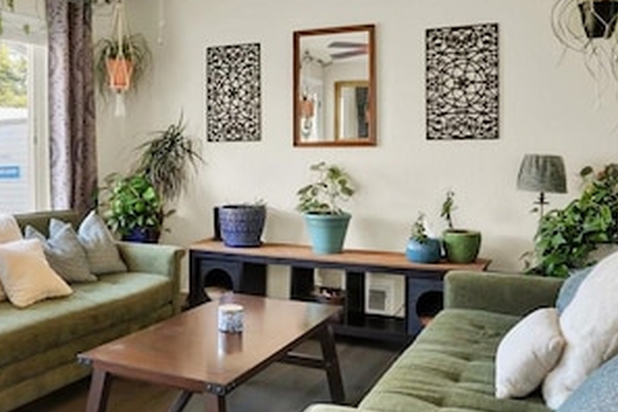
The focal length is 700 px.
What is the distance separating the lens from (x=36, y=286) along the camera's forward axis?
11.5 feet

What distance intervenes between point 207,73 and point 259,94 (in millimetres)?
466

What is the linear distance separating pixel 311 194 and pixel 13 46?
233cm

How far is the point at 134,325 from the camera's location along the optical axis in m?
3.91

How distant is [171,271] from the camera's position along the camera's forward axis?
14.0 ft

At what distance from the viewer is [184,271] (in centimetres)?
534

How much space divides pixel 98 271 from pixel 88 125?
1.30m

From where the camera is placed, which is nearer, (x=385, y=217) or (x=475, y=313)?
(x=475, y=313)

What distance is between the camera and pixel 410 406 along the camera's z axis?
226cm

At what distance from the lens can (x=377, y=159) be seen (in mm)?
4835

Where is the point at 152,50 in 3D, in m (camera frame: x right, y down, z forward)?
(-1.24, -1.24, 5.38)

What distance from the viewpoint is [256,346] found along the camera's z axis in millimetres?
2843

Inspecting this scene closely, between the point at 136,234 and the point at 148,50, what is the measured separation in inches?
59.4

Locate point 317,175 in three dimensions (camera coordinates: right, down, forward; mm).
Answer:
(42, -221, 4992)

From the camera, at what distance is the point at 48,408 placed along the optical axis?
329cm

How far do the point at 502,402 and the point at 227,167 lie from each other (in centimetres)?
323

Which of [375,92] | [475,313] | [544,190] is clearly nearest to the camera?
[475,313]

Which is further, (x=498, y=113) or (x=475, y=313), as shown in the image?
(x=498, y=113)

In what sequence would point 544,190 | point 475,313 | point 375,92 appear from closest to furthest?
point 475,313, point 544,190, point 375,92

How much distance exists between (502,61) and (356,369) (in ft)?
6.83

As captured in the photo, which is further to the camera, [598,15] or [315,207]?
[315,207]

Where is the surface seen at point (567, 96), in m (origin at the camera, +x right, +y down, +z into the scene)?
(1.51, -0.67, 4.42)

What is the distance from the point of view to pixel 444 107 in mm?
4656
